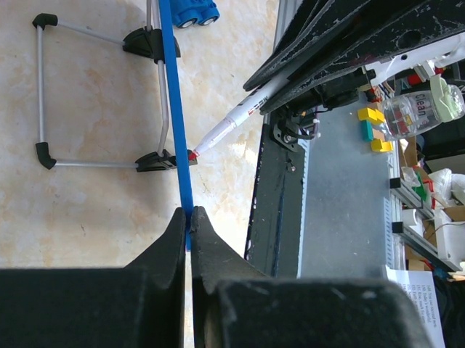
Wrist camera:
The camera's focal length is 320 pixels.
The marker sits 7.7 cm from the gripper's fingertips.
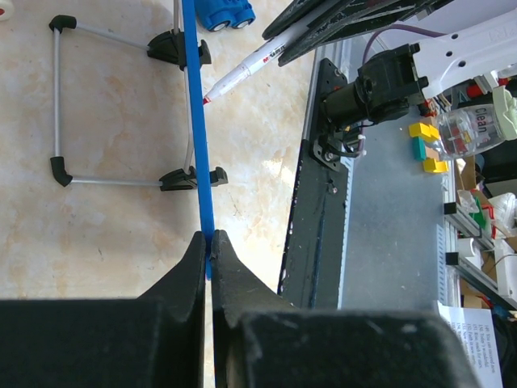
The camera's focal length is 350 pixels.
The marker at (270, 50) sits 11.6 cm from the gripper's fingertips.
